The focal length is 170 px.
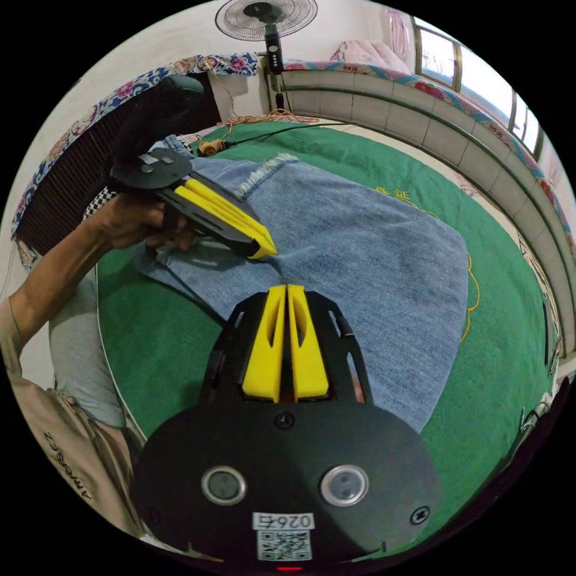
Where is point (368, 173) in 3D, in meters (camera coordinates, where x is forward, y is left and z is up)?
(0.360, -0.213, 0.322)

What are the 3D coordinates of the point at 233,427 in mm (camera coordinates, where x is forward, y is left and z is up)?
(42, 18, -43)

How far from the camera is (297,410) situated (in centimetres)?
4.8

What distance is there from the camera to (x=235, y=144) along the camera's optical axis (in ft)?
1.760

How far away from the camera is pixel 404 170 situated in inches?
13.83

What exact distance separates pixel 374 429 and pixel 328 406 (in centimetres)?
1.8

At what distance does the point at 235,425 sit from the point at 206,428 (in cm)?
1.0

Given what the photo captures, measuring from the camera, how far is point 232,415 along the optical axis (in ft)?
0.149

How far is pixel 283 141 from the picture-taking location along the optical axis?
487 mm

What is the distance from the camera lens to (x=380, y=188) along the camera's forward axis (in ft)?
1.088

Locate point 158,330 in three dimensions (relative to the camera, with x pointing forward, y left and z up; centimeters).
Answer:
(20.1, 19.4, -5.6)

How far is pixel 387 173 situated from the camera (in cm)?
35.1

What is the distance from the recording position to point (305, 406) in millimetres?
49

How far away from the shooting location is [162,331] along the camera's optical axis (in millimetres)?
200
